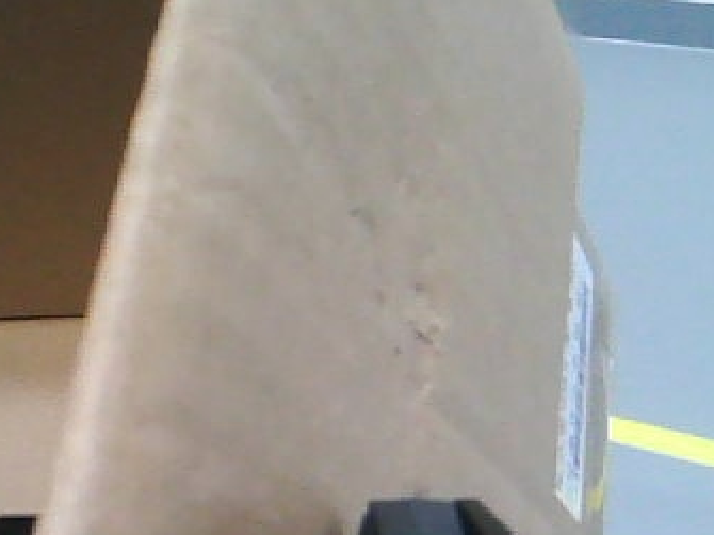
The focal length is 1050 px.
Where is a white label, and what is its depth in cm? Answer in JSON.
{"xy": [578, 350], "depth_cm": 22.3}
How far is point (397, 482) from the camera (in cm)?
13.2
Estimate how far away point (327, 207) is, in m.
0.12
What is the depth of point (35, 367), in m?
0.38
